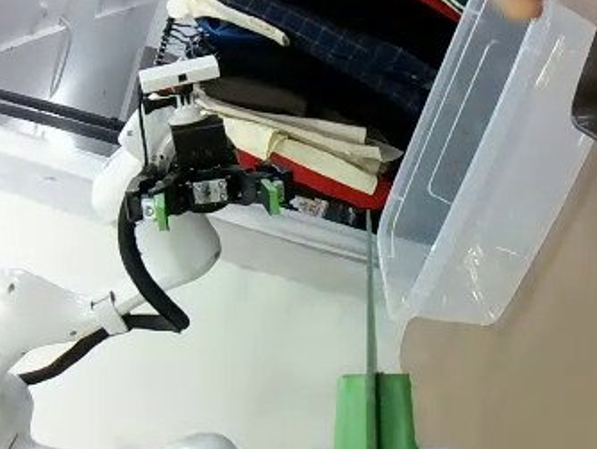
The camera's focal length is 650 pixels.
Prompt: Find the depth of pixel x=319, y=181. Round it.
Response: 2.0 meters

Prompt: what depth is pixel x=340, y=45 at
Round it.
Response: 1.6 meters

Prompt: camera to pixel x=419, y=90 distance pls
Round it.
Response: 1.7 meters

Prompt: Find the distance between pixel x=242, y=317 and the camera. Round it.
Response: 1.9 meters

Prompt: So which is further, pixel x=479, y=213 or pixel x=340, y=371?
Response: Pixel x=340, y=371

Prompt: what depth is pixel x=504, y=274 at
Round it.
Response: 0.6 meters

